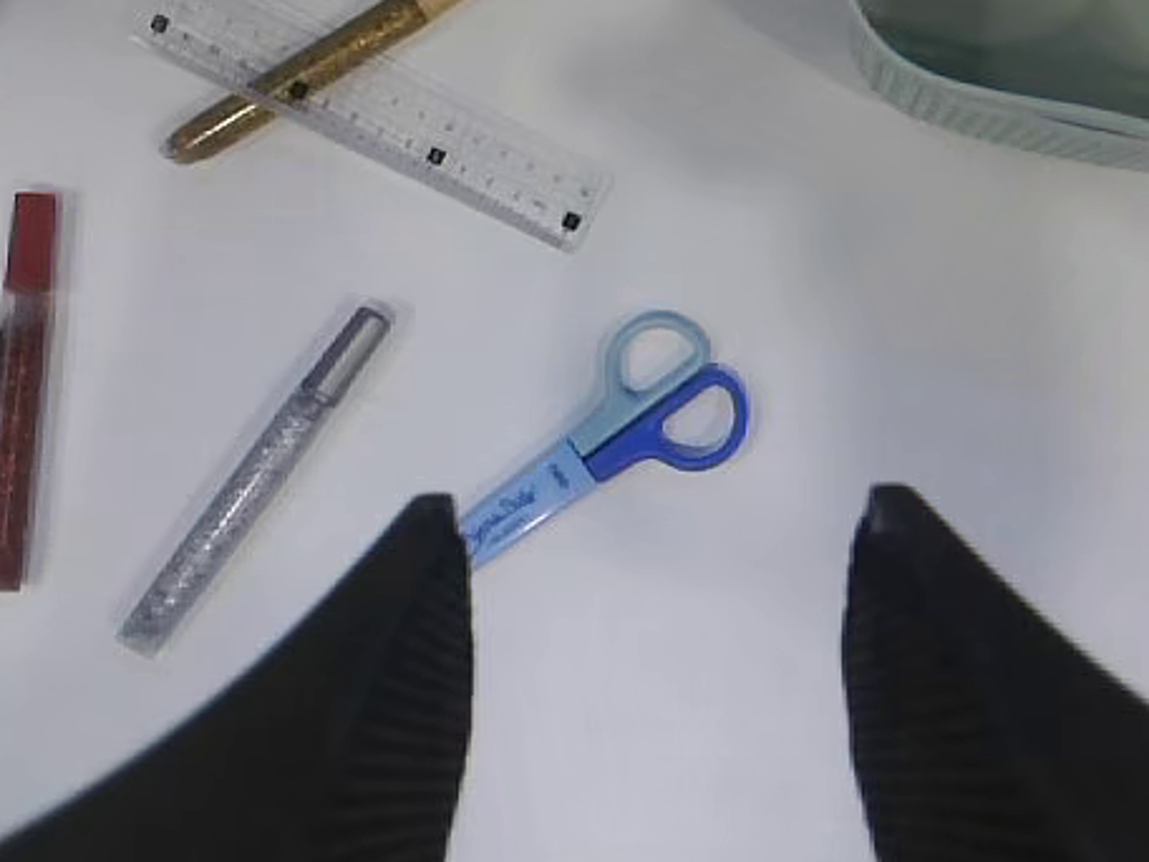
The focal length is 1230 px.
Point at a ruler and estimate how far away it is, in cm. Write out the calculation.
Pixel: (207, 21)
Endpoints: (349, 147), (394, 62)
Apparent size = sqrt((394 - 349)**2 + (147 - 62)**2) = 96 px
True size ~ 3.3 cm
Depth = focal length * true size / apparent size = 1230 * 3.3 / 96 = 42.3 cm
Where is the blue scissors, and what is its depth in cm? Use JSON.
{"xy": [621, 432], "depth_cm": 39.7}
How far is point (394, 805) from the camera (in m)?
0.087
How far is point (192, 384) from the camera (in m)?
0.415
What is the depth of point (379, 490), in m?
0.407
